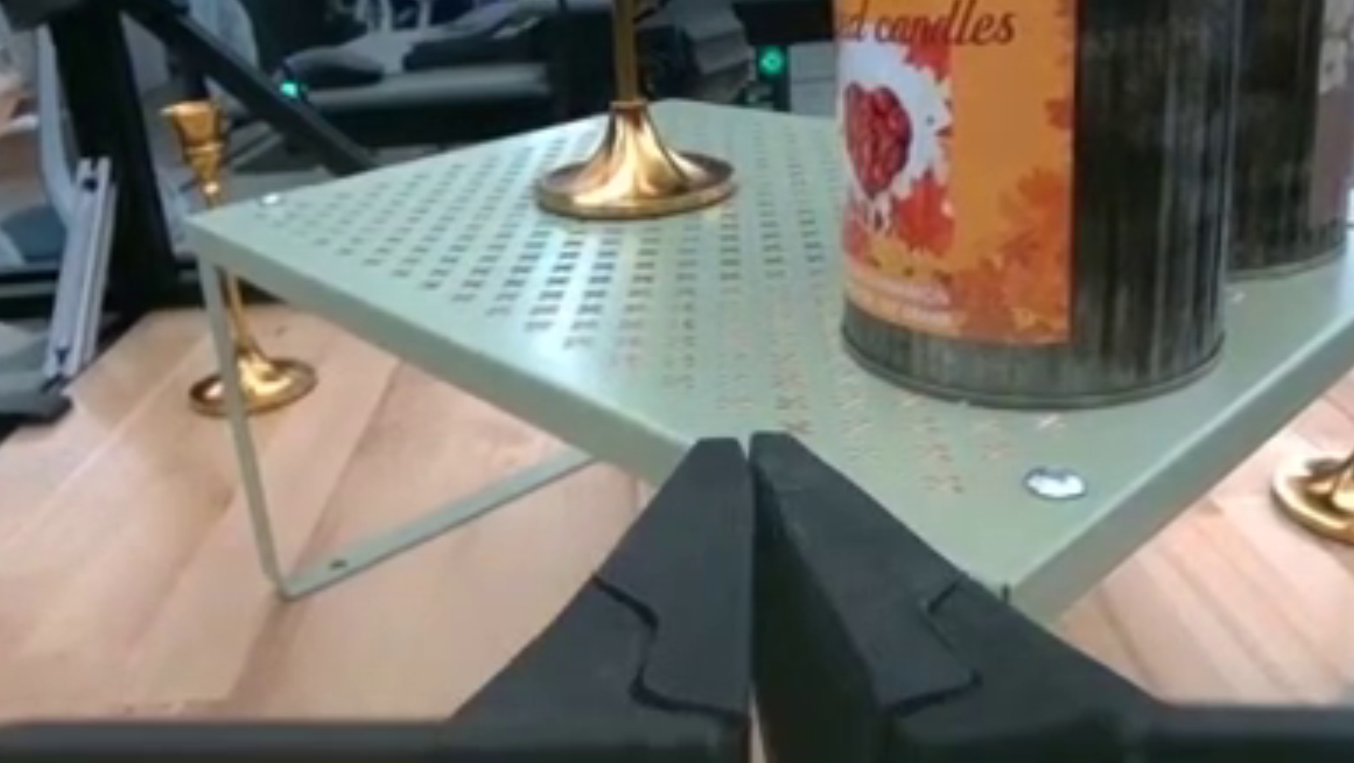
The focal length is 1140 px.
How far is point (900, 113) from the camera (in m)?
0.203
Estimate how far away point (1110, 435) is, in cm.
19.4
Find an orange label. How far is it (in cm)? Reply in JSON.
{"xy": [953, 43], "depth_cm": 19.2}
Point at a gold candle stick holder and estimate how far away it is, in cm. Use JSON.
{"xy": [642, 180], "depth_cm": 35.5}
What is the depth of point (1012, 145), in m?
0.192
